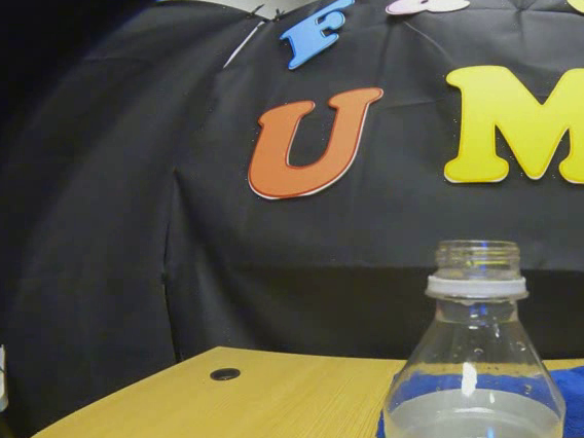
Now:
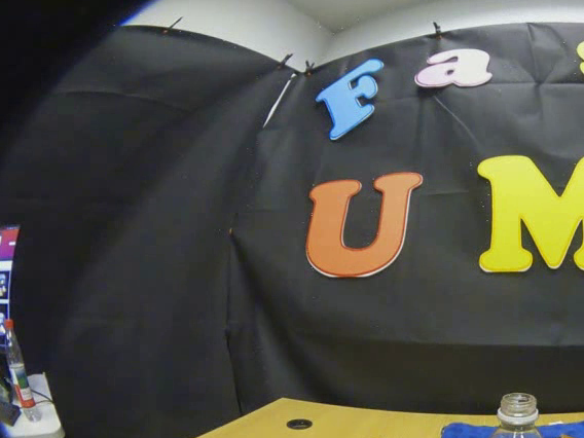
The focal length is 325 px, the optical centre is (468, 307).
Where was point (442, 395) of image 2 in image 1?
[398, 335]
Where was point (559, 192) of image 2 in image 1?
[542, 101]
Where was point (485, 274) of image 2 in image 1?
[451, 184]
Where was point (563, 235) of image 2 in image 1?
[547, 144]
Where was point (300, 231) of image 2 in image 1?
[244, 157]
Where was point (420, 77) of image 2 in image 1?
[391, 7]
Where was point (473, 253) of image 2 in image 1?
[437, 162]
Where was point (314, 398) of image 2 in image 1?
[251, 345]
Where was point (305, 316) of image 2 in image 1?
[244, 248]
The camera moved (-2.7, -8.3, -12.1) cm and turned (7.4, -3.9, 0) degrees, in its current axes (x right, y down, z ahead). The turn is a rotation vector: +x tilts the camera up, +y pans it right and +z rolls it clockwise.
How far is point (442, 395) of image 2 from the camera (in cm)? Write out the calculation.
Same point in image 1: (398, 335)
Lens distortion: too large to triangulate
Depth ≈ 64.6 cm
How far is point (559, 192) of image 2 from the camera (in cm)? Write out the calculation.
Same point in image 1: (542, 101)
Lens distortion: too large to triangulate
Depth ≈ 62.5 cm
